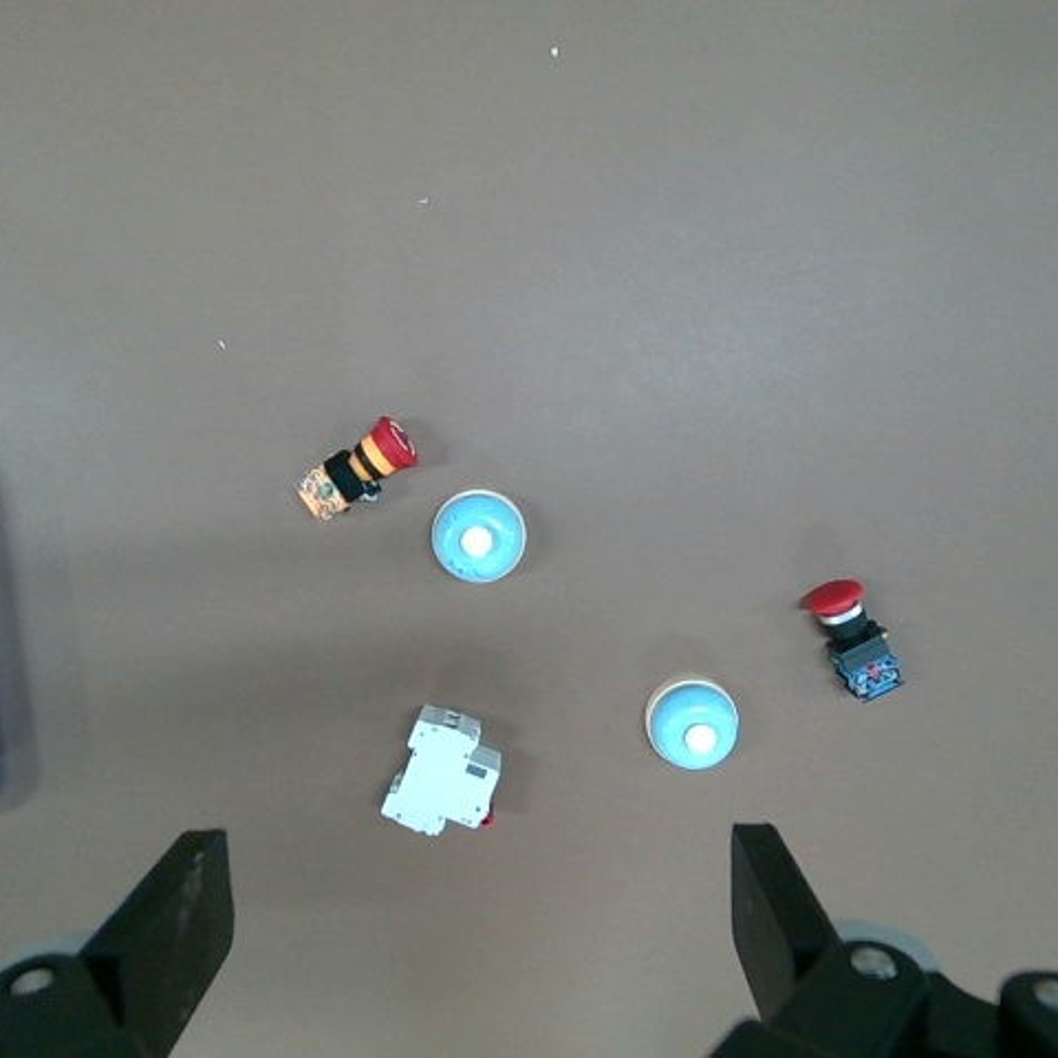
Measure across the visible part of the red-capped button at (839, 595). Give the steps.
Actual size ≈ 3.7 cm
Opposite edges: (810, 608), (863, 586)
Size in pixels = √((863 - 810)² + (608 - 586)²) = 57 px
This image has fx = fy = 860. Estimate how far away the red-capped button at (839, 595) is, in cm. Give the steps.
Depth = focal length × actual size / size in pixels = 860 × 3.7 / 57 = 55.8 cm
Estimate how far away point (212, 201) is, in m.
0.562
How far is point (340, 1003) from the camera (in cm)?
63.9
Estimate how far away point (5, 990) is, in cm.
10.1
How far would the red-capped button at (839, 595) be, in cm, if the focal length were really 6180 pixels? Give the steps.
Depth = focal length × actual size / size in pixels = 6180 × 3.7 / 57 = 401.2 cm
